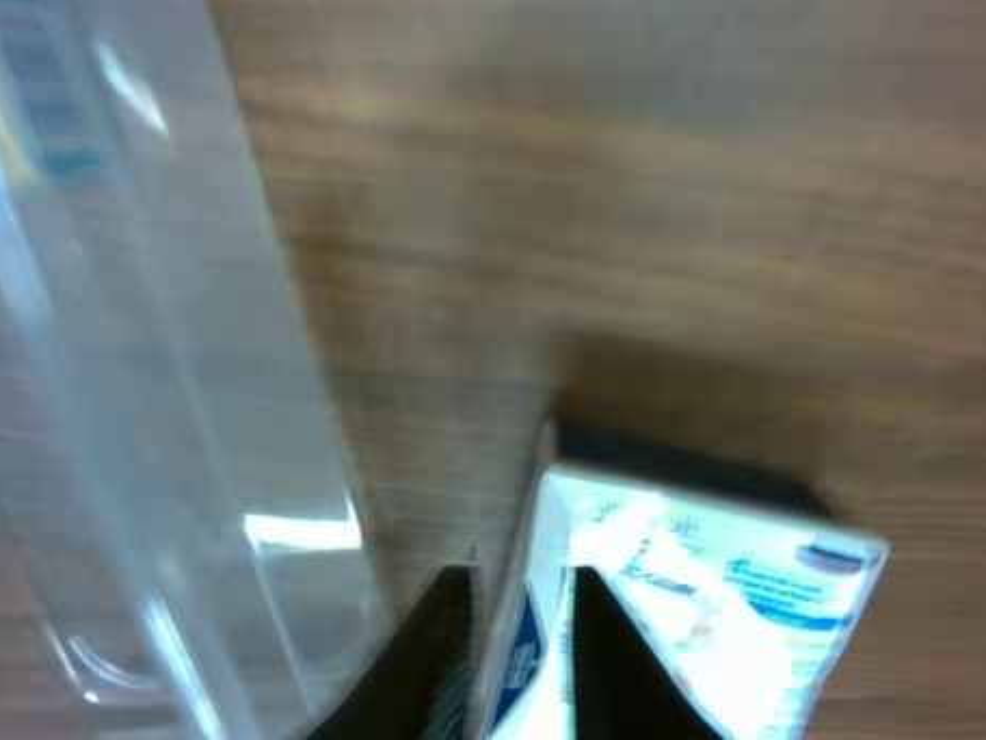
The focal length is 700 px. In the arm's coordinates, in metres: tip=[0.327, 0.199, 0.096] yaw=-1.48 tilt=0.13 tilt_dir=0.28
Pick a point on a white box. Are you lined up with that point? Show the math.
White box: at (731, 578)
Where the gripper would land: (519, 364)
Gap right in the picture ≈ 0.052 m
Gap up in the picture ≈ -0.040 m
Picture right, in the arm's axes = (cos(yaw), sin(yaw)) = (cos(-1.48), sin(-1.48)) = (0.091, -0.996)
Picture up, in the arm's axes = (-sin(yaw), cos(yaw)) = (0.996, 0.091)
Move = gap right × picture right + gap up × picture up = 0.052 × (0.091, -0.996) + (-0.040) × (0.996, 0.091) = (-0.035, -0.055) m
New position = tip + move = (0.327, 0.199) + (-0.035, -0.055) = (0.292, 0.144) m
Distance to move = √((-0.035)² + (-0.055)²) = 0.065 m
Lined up (within 0.02 m)? 0.065 ≥ 0.02, so no
